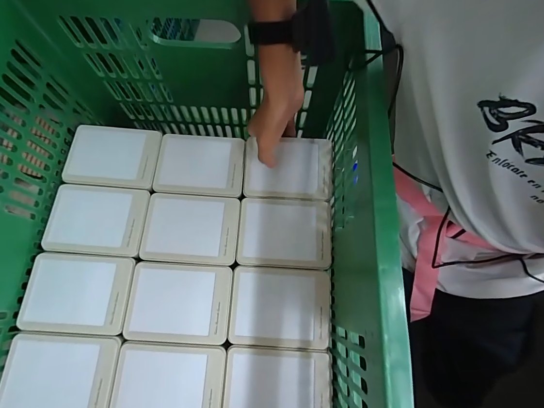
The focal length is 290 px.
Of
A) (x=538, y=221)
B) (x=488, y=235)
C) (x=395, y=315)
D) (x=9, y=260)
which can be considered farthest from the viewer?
(x=9, y=260)

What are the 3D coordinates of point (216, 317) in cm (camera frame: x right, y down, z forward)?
(-7.6, 15.6, 40.7)

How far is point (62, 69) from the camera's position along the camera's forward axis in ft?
1.602

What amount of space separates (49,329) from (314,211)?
397 mm

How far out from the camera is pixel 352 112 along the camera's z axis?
37.6 centimetres

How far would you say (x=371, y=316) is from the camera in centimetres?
37.5

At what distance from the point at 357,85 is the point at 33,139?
448mm

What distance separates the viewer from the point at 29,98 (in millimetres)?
401

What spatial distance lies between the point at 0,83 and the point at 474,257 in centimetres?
67.0

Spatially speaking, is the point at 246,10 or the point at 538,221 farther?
the point at 246,10

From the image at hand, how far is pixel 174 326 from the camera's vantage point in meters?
0.401

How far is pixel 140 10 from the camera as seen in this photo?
1.239 feet

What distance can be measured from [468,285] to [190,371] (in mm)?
423

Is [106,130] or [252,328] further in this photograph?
[106,130]

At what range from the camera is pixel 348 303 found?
1.314 feet

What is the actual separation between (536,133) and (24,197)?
0.564m

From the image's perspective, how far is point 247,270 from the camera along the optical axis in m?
0.423

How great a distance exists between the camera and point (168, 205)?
451 millimetres

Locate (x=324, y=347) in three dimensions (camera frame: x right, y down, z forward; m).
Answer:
(0.070, 0.193, 0.396)

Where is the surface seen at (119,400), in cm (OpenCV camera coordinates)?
(-19.2, 24.7, 37.0)

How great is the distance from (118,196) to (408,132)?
41.8 cm

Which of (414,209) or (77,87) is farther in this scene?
(77,87)

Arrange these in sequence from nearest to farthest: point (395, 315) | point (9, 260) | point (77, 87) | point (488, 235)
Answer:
1. point (395, 315)
2. point (488, 235)
3. point (9, 260)
4. point (77, 87)
